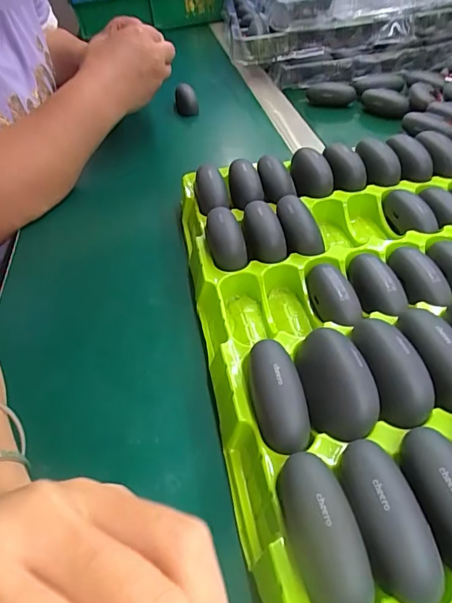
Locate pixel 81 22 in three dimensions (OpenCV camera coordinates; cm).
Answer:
(-31.8, -61.5, 101.8)

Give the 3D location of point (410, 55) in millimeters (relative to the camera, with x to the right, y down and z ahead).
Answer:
(250, -332, 624)

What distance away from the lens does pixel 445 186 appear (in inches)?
15.90

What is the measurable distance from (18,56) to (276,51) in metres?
0.354

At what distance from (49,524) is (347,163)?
37.8cm

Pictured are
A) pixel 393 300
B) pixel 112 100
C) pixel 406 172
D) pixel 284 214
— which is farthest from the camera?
pixel 112 100

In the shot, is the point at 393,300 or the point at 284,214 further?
the point at 284,214

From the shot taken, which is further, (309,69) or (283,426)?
(309,69)

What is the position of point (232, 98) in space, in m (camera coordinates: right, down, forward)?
(0.011, -0.320, 0.728)

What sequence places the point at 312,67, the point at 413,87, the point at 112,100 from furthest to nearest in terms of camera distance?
the point at 312,67 > the point at 413,87 > the point at 112,100

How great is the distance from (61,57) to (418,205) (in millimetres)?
607

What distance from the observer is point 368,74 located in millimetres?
653

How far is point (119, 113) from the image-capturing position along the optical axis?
0.525 meters

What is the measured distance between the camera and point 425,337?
0.253 metres

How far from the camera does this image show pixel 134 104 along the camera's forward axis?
529mm

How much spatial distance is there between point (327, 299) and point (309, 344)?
0.049 meters

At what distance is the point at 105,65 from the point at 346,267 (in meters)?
0.347

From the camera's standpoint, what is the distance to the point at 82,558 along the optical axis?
0.120 meters

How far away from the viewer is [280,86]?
2.167 feet

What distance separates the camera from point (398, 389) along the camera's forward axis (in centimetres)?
24.1

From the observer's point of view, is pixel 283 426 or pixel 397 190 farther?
pixel 397 190

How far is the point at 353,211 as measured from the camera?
0.401 metres
